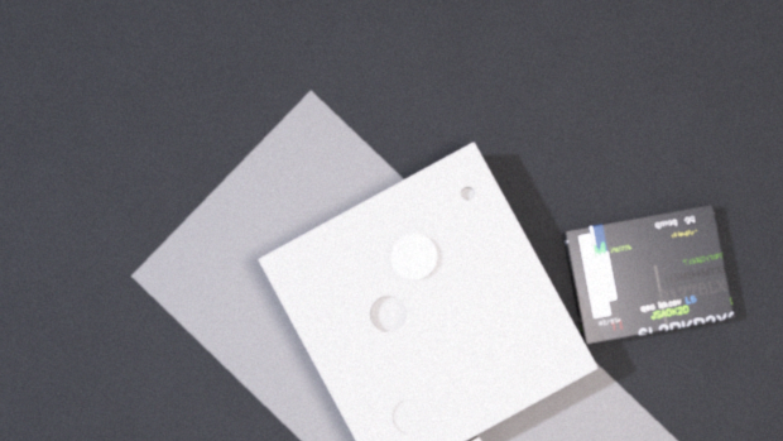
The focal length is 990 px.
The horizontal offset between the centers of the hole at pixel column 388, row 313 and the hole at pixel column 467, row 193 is 10.8 centimetres.
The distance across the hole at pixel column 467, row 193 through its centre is 1.1 centimetres.
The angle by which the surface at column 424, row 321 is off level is 0°.
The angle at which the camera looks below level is 82°.
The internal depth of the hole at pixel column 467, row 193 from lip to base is 0.9 centimetres.
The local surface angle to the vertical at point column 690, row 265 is 90°.
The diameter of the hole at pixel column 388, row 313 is 2.8 centimetres.
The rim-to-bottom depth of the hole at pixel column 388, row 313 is 1.0 centimetres.
